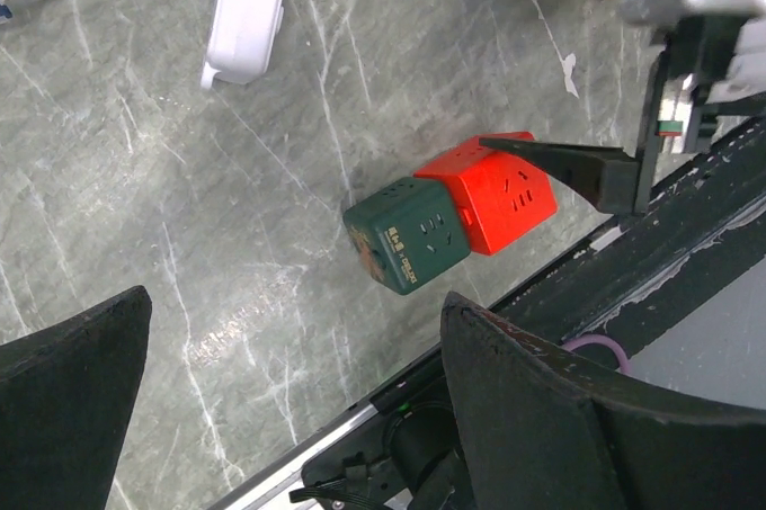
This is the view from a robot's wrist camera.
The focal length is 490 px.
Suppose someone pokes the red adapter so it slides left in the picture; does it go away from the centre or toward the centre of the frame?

toward the centre

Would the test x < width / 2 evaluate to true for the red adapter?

no

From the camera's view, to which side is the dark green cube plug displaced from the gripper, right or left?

right

